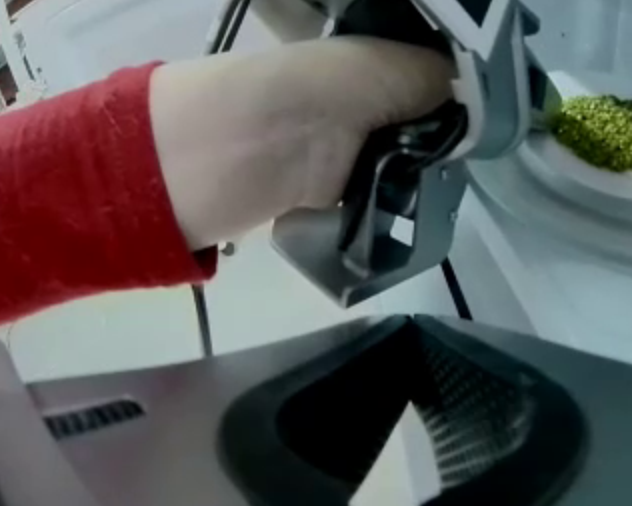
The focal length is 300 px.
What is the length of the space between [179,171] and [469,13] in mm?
121

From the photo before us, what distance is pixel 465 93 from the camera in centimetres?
8.4

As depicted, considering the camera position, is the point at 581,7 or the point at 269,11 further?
the point at 581,7

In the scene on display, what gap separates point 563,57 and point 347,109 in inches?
12.14

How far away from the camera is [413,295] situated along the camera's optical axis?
225mm

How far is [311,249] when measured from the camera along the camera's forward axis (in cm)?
14.5

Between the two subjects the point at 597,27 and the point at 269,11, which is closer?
the point at 269,11

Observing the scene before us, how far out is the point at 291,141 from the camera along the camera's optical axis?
0.11 metres

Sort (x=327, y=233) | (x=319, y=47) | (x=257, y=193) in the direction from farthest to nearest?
1. (x=327, y=233)
2. (x=257, y=193)
3. (x=319, y=47)

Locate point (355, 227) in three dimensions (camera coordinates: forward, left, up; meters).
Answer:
(0.129, -0.016, 0.011)

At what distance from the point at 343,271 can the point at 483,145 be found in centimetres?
7.8

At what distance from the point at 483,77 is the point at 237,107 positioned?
0.290 feet

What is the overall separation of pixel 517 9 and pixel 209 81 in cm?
12.2

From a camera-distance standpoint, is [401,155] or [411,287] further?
[411,287]

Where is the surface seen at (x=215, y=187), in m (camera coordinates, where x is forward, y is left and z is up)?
(0.116, 0.039, 0.023)

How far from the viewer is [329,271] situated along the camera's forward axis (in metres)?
0.14

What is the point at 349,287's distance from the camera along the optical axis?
126mm

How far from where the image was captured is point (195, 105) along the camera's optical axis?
105 mm

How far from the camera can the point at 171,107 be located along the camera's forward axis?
4.20 inches

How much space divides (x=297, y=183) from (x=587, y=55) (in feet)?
1.17

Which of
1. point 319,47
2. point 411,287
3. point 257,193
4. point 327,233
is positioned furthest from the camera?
point 411,287

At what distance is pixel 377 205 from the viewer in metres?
0.12

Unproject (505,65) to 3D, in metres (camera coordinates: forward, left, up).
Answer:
(0.080, -0.066, 0.067)
